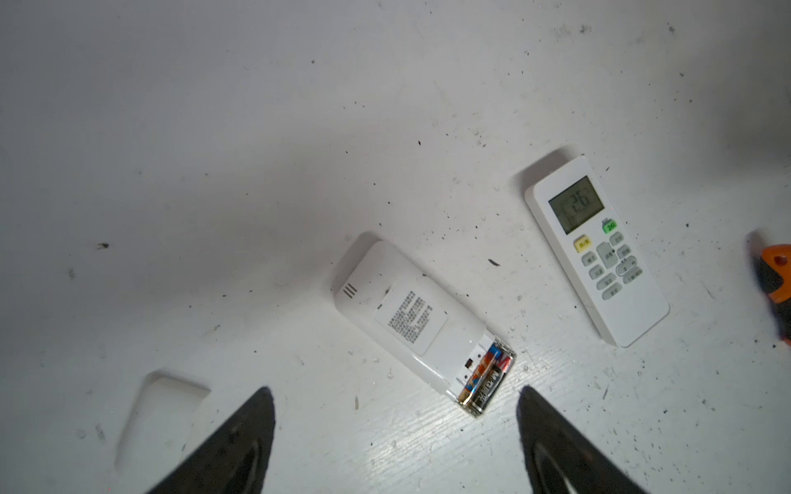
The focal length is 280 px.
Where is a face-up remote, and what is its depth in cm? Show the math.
Location: (602, 261)
Endpoints: (552, 172), (643, 333)
Size in pixels = √((643 - 552)² + (333 - 172)²) = 185 px
Real size ≈ 12.8 cm
Distance from the camera = focal length × real size / size in pixels = 280 × 12.8 / 185 = 19.4 cm
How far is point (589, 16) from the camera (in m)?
0.235
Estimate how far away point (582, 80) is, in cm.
22.9
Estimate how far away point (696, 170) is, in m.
0.236
